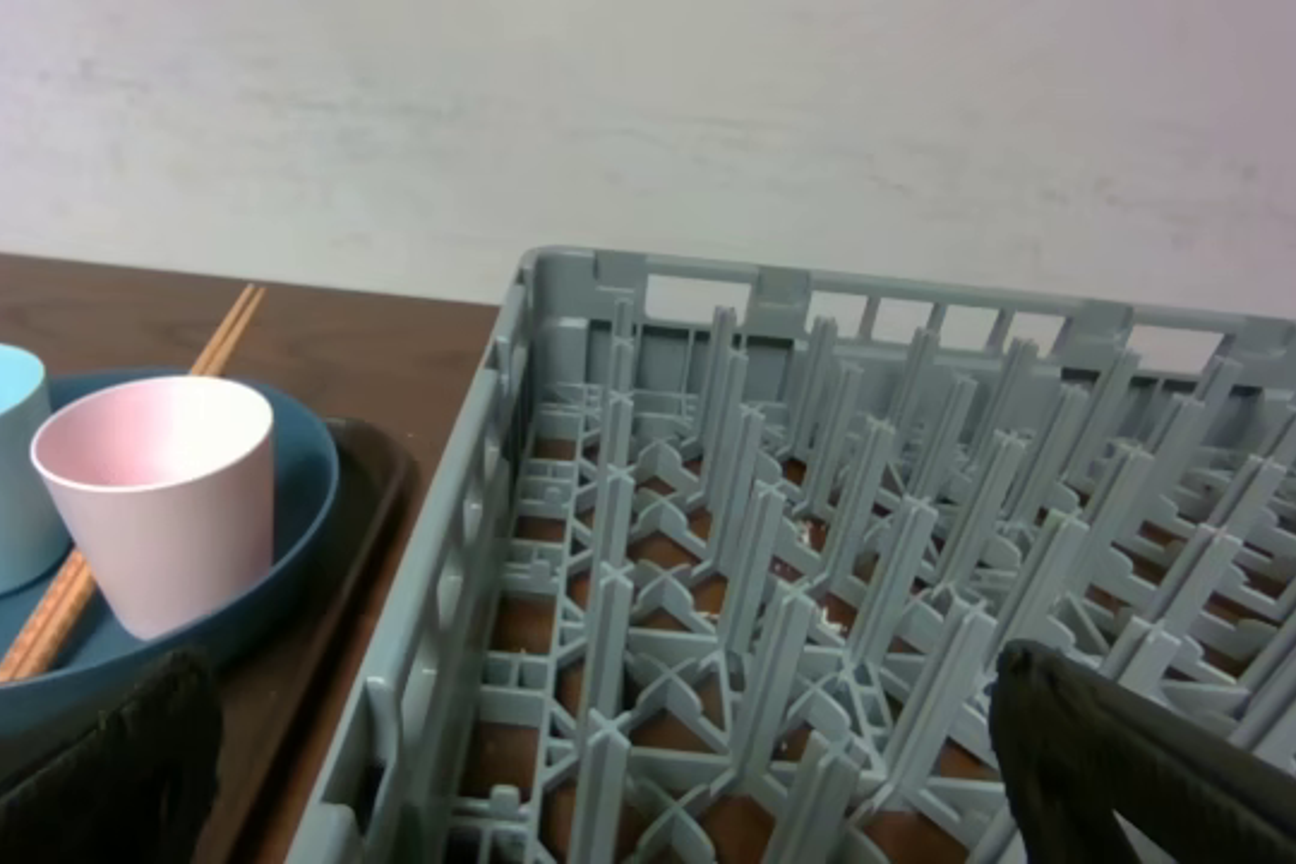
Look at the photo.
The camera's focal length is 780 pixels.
(1) Planning a pinch grasp on the pink cup seen at (154, 457): how wide is it?
Solution: 0.071 meters.
(2) Tell me the distance from the viewpoint to the pink cup seen at (154, 457).
Solution: 0.306 meters.
